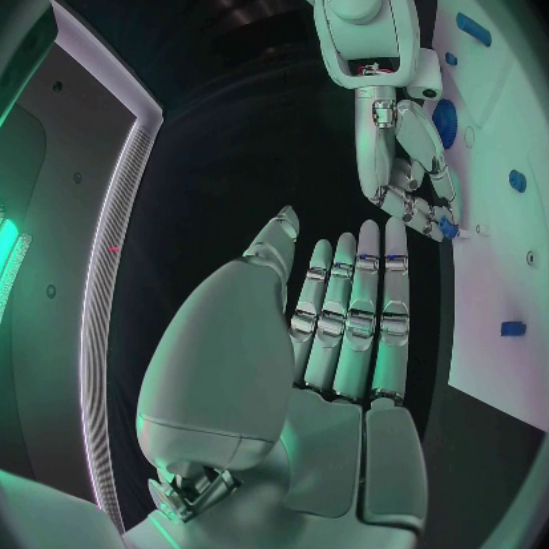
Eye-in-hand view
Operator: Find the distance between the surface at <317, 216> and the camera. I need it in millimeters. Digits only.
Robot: 545
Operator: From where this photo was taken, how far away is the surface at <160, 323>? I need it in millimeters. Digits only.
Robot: 713
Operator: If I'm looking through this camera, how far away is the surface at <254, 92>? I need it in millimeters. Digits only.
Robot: 830
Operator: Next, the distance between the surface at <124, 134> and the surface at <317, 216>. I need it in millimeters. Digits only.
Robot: 1736
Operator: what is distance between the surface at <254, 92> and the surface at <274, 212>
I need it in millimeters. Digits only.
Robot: 695
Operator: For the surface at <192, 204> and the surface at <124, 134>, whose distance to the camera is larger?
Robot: surface at <124, 134>
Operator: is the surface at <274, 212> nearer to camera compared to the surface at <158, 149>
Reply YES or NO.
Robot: YES
